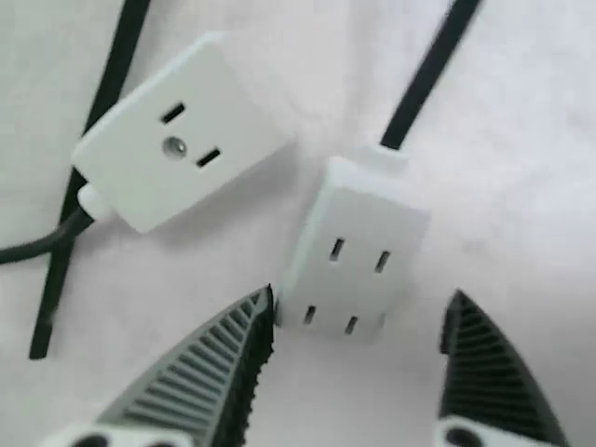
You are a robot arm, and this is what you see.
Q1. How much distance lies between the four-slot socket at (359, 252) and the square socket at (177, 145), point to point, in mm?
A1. roughly 51 millimeters

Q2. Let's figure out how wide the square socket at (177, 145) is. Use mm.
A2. 27 millimeters, roughly.

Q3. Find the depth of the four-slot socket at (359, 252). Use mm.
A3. It's 106 millimeters away.

